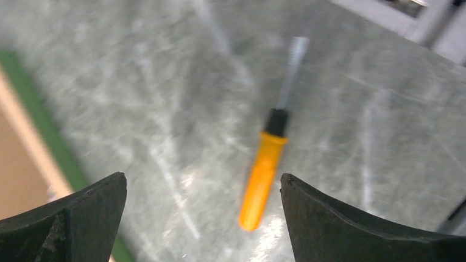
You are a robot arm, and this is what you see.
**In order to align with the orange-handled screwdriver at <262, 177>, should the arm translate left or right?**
Right.

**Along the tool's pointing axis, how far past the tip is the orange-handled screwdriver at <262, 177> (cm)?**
1.5 centimetres.

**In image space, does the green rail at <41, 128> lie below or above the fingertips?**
Above.

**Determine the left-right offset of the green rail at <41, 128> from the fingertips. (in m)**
Left by 0.125 metres.

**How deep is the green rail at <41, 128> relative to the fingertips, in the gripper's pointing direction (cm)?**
5.7 centimetres.

